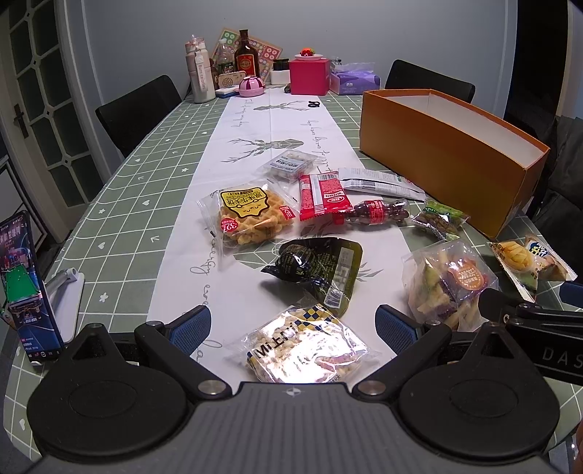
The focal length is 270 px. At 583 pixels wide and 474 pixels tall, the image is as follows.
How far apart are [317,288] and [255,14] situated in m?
1.124

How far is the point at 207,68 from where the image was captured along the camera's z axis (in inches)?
30.17

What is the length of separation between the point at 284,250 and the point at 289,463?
0.246 m

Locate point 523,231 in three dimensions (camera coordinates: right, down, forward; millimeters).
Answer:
(359, -19, 316)

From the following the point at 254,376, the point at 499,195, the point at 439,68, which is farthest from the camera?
the point at 439,68

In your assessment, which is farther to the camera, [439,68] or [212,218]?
[439,68]

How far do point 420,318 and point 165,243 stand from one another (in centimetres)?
31.2

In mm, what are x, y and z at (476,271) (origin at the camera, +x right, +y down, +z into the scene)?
(161, 24, 202)

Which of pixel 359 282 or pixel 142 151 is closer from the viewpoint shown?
pixel 359 282

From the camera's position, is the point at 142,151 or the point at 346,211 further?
the point at 142,151

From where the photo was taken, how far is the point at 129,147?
0.672m

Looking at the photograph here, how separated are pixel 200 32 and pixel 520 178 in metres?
1.187

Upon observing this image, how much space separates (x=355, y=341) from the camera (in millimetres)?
208

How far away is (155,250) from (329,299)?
0.755ft

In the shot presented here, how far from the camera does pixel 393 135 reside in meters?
0.394

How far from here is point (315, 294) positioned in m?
0.250

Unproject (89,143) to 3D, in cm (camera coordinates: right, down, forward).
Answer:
(-114.1, -55.4, 112.3)

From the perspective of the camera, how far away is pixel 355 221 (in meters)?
0.329

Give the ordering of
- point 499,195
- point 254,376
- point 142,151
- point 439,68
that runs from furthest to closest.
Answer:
1. point 439,68
2. point 142,151
3. point 499,195
4. point 254,376

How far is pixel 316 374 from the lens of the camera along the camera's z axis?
0.184m

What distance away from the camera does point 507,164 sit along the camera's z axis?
0.796 feet

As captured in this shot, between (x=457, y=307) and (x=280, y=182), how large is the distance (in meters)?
0.308

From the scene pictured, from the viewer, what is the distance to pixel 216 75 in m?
0.925
